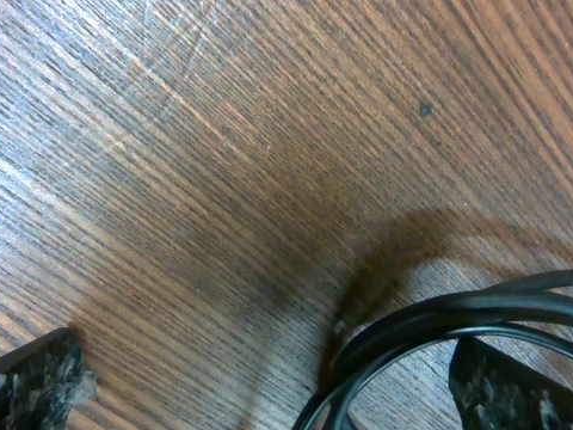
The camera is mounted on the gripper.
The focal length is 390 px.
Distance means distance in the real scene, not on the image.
**how far between the point at (85, 300) and the point at (140, 222)**
approx. 2.5 cm

**how far between the point at (533, 260) and the point at (270, 131)**
approx. 8.2 cm

**how far between the point at (151, 382) and the point at (505, 157)**
approx. 11.0 cm

**I'm checking: the point at (505, 157) further than 20 cm from the camera?**
no

